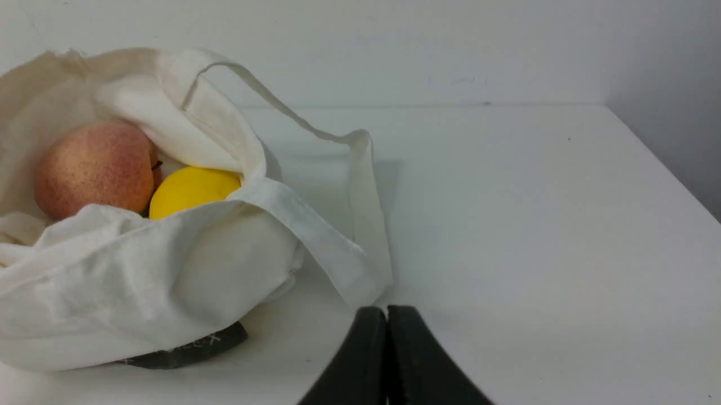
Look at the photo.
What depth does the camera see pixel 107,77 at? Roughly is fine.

0.32 m.

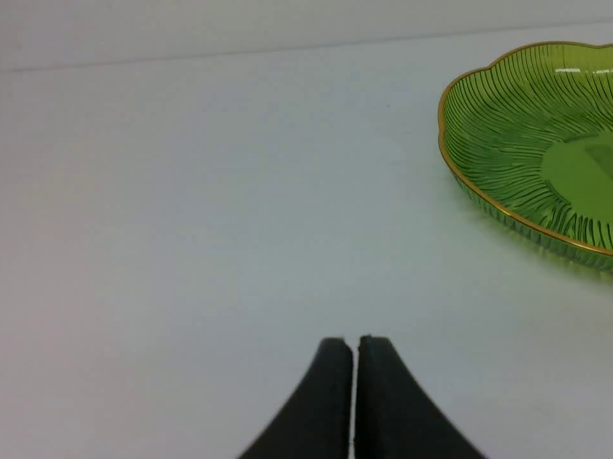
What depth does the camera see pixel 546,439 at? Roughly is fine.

0.24 m.

